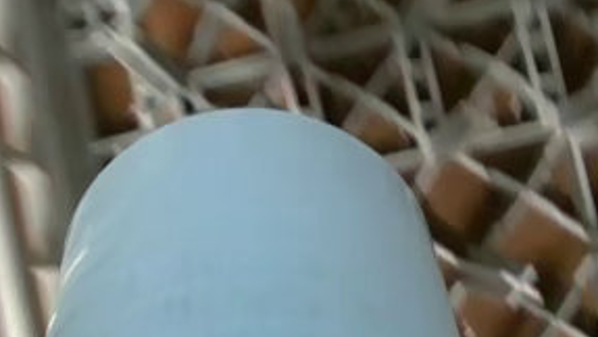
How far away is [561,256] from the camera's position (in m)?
0.29

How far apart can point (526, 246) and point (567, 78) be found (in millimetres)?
72

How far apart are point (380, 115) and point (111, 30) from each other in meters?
0.13

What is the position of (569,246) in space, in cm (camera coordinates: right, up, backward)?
(11.3, -3.3, -29.1)

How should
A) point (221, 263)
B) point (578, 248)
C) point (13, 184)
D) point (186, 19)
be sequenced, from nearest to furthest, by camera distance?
1. point (221, 263)
2. point (13, 184)
3. point (578, 248)
4. point (186, 19)

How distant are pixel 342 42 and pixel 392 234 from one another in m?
0.21

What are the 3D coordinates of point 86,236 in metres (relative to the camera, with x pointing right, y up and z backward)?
(-0.032, -0.010, -0.098)

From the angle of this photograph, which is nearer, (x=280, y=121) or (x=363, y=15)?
(x=280, y=121)

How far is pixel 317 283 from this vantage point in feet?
0.28

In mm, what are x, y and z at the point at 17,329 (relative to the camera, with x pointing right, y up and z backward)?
(-92, -53, -210)

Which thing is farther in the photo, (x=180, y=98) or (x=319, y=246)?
(x=180, y=98)

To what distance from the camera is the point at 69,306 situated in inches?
3.54

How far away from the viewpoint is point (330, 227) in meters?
0.09

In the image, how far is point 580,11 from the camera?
29.6cm

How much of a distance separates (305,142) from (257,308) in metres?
0.03

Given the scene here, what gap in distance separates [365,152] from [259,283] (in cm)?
3.5

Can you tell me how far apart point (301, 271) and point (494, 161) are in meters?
0.23

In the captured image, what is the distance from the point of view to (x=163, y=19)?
31.3 cm

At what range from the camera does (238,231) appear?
0.286 feet

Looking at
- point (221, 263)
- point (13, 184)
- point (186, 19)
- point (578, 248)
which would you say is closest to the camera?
point (221, 263)

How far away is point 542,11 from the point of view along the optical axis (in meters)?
0.29

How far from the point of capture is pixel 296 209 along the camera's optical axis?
92 millimetres

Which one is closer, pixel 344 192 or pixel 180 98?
pixel 344 192
